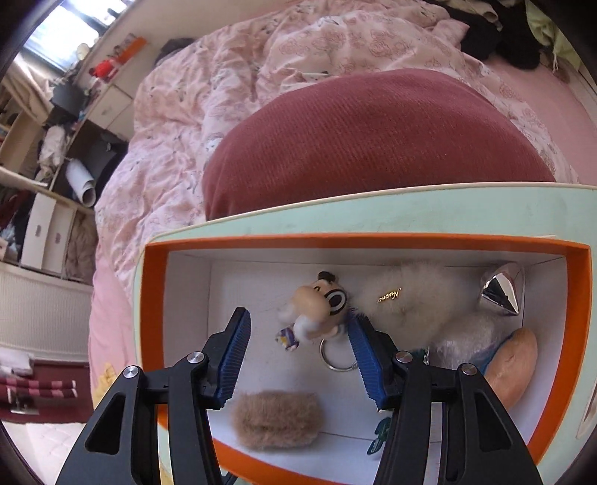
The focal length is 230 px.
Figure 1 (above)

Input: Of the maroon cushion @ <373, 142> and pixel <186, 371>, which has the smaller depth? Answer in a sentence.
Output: For the maroon cushion @ <373, 142> versus pixel <186, 371>, closer to the camera is pixel <186, 371>.
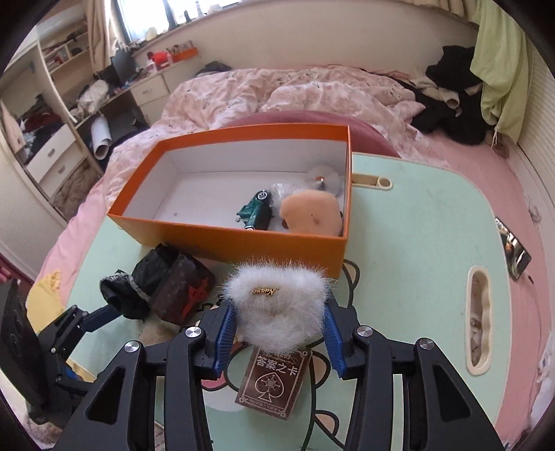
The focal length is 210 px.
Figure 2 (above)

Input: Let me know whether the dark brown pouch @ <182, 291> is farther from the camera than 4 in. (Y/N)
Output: Y
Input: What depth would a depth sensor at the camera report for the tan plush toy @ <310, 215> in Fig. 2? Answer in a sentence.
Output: From where the picture was taken, the tan plush toy @ <310, 215> in Fig. 2 is about 6.9 in away.
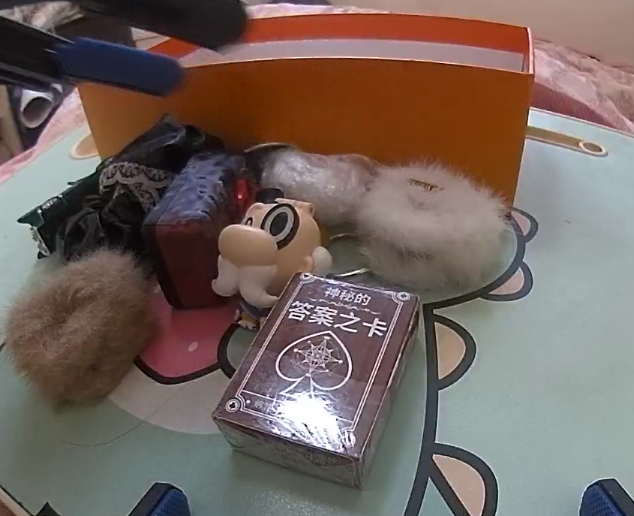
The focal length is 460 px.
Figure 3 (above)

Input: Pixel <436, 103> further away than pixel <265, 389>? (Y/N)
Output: Y
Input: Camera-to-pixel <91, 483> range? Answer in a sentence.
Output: The camera sees pixel <91, 483> at a depth of 5.0 in.
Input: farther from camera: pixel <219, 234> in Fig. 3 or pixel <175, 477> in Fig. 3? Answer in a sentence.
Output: Ranking pixel <219, 234> in Fig. 3 and pixel <175, 477> in Fig. 3 by depth, the farther comes out as pixel <219, 234> in Fig. 3.
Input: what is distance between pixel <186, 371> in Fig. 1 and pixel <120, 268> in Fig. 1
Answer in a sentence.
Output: Pixel <186, 371> in Fig. 1 and pixel <120, 268> in Fig. 1 are 22.1 in apart.
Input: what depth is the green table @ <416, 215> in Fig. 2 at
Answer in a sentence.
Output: The estimated depth of the green table @ <416, 215> in Fig. 2 from the camera is 7.8 in.
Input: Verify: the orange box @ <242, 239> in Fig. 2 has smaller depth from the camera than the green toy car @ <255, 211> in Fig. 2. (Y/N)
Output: Y
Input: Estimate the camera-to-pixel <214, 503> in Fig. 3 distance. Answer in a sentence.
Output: The camera is separated from pixel <214, 503> in Fig. 3 by 4.6 in.
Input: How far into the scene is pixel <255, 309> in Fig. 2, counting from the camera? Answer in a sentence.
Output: The distance between the lens and pixel <255, 309> in Fig. 2 is 4.1 in.
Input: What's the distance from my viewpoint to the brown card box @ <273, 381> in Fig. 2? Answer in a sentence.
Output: In camera coordinates, the brown card box @ <273, 381> in Fig. 2 has a depth of 4.6 in.
